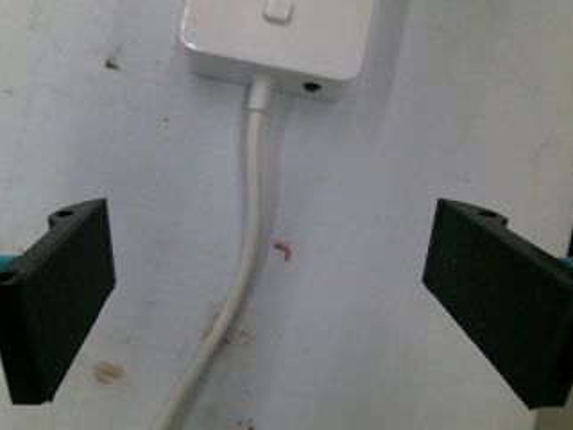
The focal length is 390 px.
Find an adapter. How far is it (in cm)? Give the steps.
Location: (294, 40)
Edge pixels: (188, 50), (362, 50)
Apparent size = 362 - 188 = 174 px
Real size ≈ 8.0 cm
Distance = focal length · real size / apparent size = 390 · 8.0 / 174 = 17.9 cm
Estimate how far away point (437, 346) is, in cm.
20.1
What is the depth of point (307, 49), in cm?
17.8
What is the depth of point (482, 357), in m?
0.200
